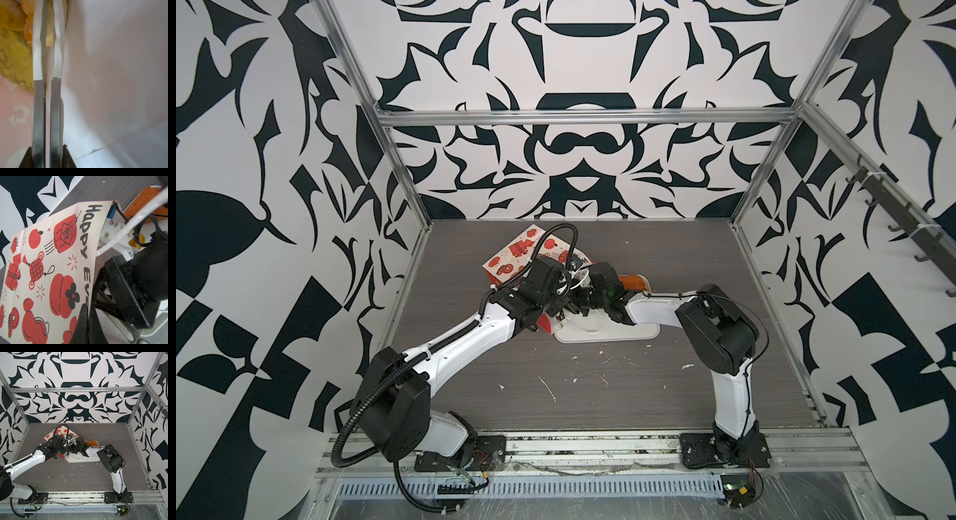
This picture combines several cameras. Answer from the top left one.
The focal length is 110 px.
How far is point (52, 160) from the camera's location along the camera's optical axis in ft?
0.244

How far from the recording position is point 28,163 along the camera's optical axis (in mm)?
62

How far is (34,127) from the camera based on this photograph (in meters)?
0.073

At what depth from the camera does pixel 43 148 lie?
7.2 centimetres

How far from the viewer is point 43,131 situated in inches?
2.96

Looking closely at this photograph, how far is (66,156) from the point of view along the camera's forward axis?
8.0cm

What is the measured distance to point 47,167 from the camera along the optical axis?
7.6 cm

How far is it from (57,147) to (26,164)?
0.076 ft

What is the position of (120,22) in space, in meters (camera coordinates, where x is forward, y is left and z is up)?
(0.109, -0.027, 0.047)

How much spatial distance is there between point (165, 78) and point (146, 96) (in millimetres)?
16

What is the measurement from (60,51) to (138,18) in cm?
6.0

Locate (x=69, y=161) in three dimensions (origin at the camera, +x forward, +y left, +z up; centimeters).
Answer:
(7.6, 1.0, -5.0)

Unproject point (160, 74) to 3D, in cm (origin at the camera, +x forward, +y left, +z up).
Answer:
(9.8, -4.9, 0.6)

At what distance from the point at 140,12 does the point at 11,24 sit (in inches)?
5.70

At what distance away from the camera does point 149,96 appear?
0.105m

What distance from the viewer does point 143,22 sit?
0.325 ft
